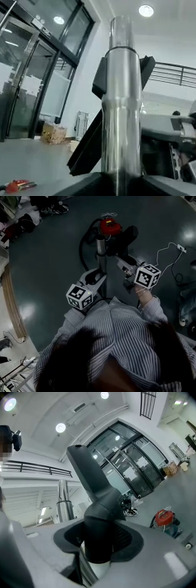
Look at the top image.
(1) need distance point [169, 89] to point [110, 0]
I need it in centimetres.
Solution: 392.9 cm
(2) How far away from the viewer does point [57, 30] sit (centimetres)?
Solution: 353.9 cm
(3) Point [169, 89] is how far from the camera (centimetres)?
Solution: 391.4 cm
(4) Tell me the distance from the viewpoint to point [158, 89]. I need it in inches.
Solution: 161.5 in
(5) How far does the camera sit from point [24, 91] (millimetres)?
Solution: 2902 mm
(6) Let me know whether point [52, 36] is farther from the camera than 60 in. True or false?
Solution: True
